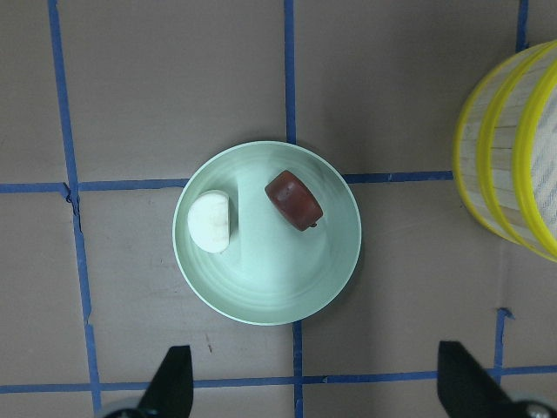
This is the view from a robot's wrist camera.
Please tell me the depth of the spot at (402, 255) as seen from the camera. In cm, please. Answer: Somewhere near 46 cm.
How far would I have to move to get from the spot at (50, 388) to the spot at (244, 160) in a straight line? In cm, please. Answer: Around 36 cm.
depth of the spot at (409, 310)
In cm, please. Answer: Somewhere near 47 cm.
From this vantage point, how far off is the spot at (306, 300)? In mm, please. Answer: The spot at (306, 300) sits about 449 mm away.
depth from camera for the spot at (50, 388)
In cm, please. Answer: It's 48 cm away.
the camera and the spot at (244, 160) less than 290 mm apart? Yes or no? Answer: No.
